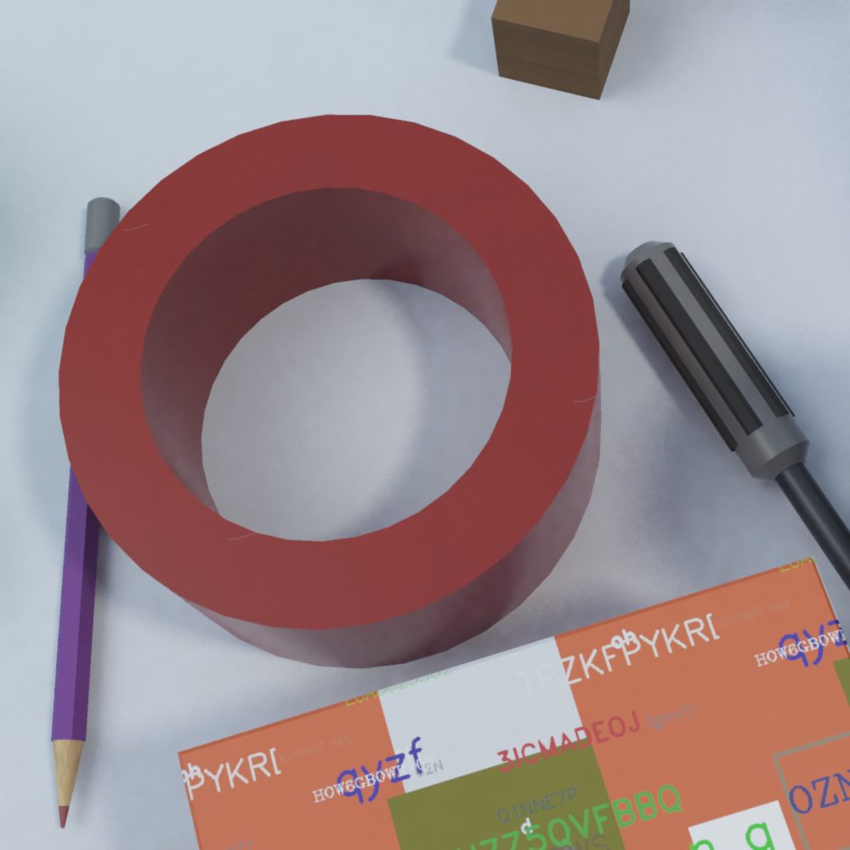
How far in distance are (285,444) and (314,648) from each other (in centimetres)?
5.9

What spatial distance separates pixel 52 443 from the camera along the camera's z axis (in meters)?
0.355

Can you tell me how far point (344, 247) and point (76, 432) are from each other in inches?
3.04

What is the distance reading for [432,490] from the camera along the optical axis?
1.115 ft

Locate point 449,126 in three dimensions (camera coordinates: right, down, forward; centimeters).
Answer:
(0.6, -7.4, 36.8)

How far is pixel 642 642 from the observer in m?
0.249

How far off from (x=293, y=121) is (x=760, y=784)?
0.167m

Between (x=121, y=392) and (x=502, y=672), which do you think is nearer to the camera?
(x=502, y=672)

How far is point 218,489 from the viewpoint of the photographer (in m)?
0.346

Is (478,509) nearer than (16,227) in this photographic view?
Yes

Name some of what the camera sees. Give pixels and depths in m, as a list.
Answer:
- screwdriver [731,387]: 0.323 m

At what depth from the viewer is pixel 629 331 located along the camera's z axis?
34.6cm

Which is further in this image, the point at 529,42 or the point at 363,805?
the point at 529,42

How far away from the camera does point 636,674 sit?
0.248 meters

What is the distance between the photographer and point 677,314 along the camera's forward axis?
1.082ft

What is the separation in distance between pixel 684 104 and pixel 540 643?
165 mm

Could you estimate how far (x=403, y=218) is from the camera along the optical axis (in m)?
0.320

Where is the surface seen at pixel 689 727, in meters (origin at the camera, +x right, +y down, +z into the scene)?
(0.043, 0.049, 0.244)
